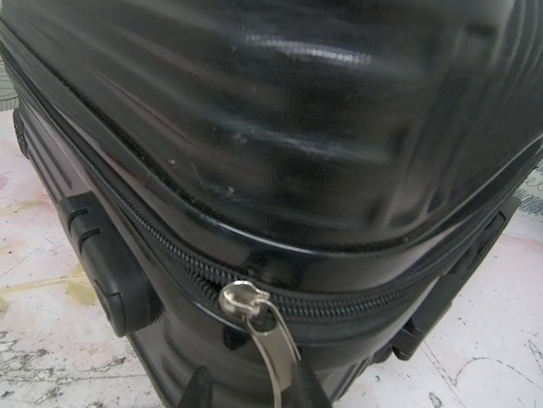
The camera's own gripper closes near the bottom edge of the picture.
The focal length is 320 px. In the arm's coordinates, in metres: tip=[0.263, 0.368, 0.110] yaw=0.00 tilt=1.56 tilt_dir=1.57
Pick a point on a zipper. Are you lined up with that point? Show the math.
Zipper: at (161, 251)
Spot straight below the gripper: below the picture
Gap right in the picture ≈ -0.034 m
Gap up in the picture ≈ 0.028 m
Picture right, in the arm's axes = (cos(yaw), sin(yaw)) = (cos(0.00), sin(0.00)) = (1.000, 0.000)
Picture up, in the arm's axes = (-sin(yaw), cos(yaw)) = (0.000, 1.000)
Move = gap right × picture right + gap up × picture up = -0.034 × (1.000, 0.000) + 0.028 × (0.000, 1.000) = (-0.034, 0.028) m
Target = tip + move = (0.263, 0.368) + (-0.034, 0.028) = (0.229, 0.396) m
Length of the move = √((-0.034)² + 0.028²) = 0.044 m
Lined up (within 0.02 m)? 0.044 ≥ 0.02, so no
